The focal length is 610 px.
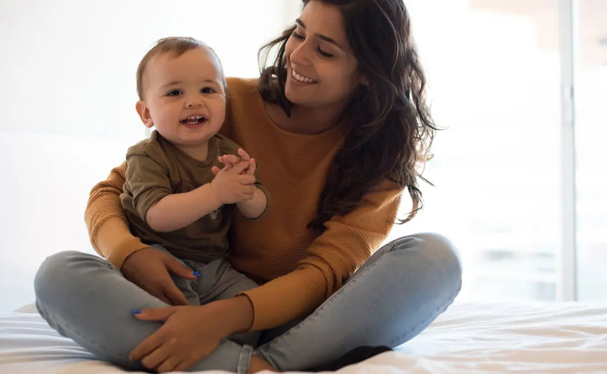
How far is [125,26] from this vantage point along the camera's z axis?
93.4 inches

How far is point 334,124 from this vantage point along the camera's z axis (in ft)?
4.94

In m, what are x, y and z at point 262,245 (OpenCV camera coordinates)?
(-0.09, 0.13, 1.36)

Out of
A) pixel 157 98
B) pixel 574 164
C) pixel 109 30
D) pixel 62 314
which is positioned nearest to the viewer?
pixel 62 314

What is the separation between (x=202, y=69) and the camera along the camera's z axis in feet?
3.89

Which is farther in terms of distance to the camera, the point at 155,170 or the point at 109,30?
the point at 109,30

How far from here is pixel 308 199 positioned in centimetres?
139

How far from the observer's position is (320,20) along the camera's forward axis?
4.49 ft

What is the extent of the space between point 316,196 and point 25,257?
3.49 feet

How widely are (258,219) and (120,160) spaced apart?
1339 millimetres

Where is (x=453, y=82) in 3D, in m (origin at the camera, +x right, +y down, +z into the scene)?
(0.76, -0.53, 3.09)

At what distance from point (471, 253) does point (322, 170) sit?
1.90 m

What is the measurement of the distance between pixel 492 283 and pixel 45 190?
2.10m

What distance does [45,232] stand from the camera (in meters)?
2.03

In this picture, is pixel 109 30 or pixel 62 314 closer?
pixel 62 314

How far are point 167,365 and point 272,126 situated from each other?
67cm

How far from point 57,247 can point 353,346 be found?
1366 millimetres

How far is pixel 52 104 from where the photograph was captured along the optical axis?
6.68 ft

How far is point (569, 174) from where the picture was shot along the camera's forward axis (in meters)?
2.70

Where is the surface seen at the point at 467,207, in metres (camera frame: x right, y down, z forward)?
(0.83, 0.10, 3.08)

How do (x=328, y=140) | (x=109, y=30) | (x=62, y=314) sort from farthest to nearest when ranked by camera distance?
(x=109, y=30) > (x=328, y=140) > (x=62, y=314)

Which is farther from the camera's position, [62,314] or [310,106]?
[310,106]

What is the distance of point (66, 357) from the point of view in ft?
3.51
